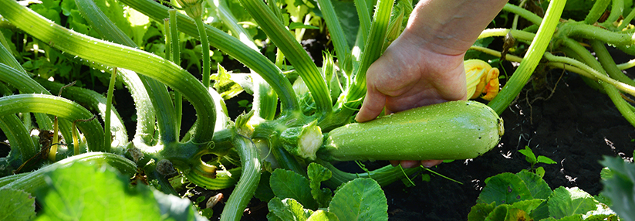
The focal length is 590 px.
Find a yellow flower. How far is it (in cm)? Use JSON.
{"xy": [481, 79], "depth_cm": 68.7}
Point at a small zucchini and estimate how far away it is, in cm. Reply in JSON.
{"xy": [419, 134], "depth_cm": 52.7}
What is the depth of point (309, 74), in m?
0.560
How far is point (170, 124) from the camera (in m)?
0.536
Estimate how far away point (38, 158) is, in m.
0.495
